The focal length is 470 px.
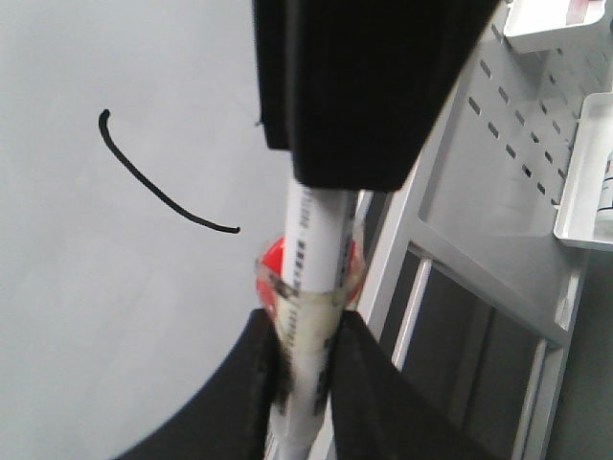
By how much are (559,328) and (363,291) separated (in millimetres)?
350

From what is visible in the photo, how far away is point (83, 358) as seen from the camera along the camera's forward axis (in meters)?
0.207

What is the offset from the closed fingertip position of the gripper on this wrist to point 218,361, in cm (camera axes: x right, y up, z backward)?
(-4.6, -4.7, -13.4)

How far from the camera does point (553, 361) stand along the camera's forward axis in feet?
1.854

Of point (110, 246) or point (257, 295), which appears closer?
point (110, 246)

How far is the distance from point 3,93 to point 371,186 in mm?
167

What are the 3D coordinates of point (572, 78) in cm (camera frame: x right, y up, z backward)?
(32.0, 16.0, -57.6)

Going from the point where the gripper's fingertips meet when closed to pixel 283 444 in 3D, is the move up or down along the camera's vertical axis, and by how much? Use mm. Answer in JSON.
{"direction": "down", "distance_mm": 25}

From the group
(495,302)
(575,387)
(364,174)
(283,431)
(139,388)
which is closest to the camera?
(364,174)

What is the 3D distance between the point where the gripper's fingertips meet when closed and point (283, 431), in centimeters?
2.1

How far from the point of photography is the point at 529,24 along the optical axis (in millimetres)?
440

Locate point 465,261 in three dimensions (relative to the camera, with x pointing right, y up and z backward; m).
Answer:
(0.136, -0.043, -0.408)

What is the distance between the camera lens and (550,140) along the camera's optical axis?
0.541 metres

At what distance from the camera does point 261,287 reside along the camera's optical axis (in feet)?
0.370

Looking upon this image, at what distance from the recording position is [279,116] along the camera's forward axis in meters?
0.094

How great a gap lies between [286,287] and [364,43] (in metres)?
0.056

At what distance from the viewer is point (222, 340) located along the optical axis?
0.831 ft

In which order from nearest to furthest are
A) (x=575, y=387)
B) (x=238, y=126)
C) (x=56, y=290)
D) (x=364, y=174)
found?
(x=364, y=174)
(x=56, y=290)
(x=238, y=126)
(x=575, y=387)

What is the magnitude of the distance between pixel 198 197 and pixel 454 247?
0.240 m

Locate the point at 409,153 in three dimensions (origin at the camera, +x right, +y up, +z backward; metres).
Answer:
(0.018, 0.010, -0.081)

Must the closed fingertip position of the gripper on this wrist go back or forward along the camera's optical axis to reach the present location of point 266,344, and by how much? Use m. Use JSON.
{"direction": "back", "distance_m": 0.023}

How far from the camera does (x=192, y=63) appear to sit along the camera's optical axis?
23.4 centimetres

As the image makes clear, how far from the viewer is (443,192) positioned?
1.298ft

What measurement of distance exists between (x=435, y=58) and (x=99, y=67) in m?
0.177

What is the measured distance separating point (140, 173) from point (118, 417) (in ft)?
0.366

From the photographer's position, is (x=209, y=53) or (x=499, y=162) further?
(x=499, y=162)

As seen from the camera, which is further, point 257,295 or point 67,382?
point 257,295
